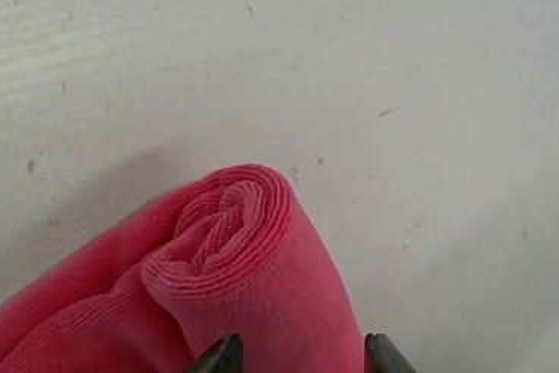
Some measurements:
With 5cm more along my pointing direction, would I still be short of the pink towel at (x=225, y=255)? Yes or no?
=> no
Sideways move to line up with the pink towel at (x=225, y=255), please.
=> Looks like 2.3cm to the left.
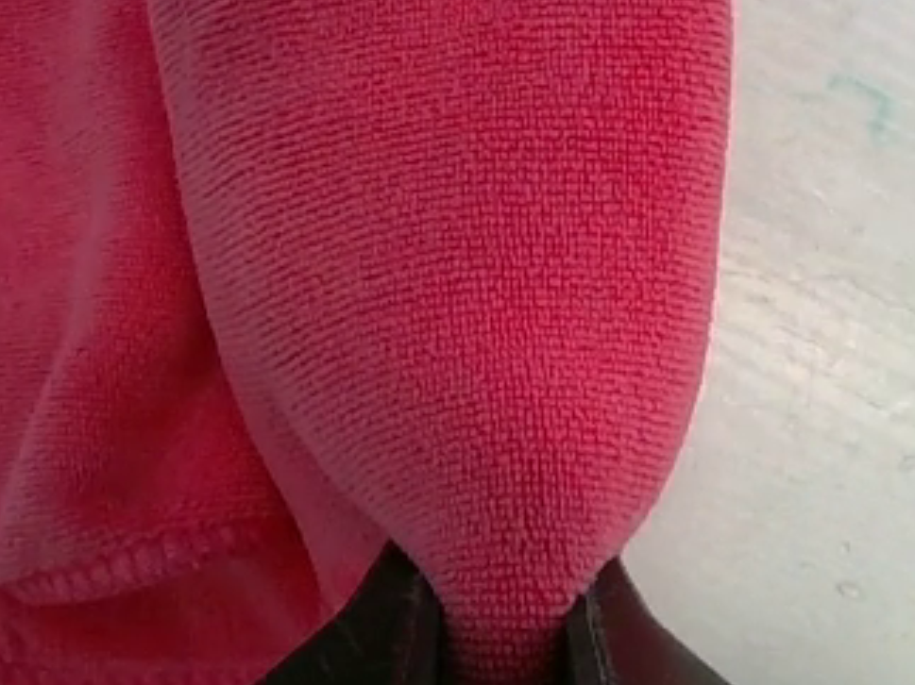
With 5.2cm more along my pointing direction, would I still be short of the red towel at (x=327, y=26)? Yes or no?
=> no
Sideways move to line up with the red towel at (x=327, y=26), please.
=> Looks like 2.0cm to the left.
